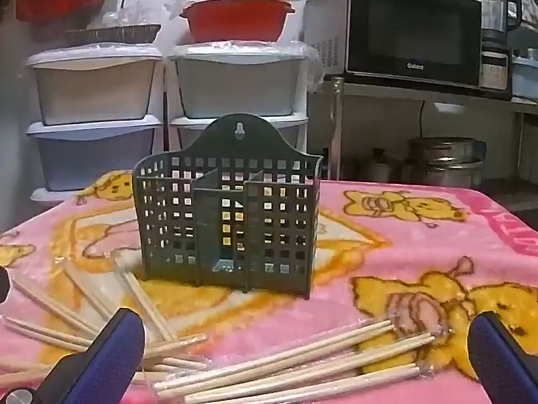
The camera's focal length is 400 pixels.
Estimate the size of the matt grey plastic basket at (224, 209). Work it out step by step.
Actual size: about 17.4 cm
Opposite edges: (216, 284), (233, 114)
Size in the image = sqrt((233 - 216)^2 + (284 - 114)^2) = 171 px
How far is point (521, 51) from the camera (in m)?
1.317
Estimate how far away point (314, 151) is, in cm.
138.0
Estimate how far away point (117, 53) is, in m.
0.790
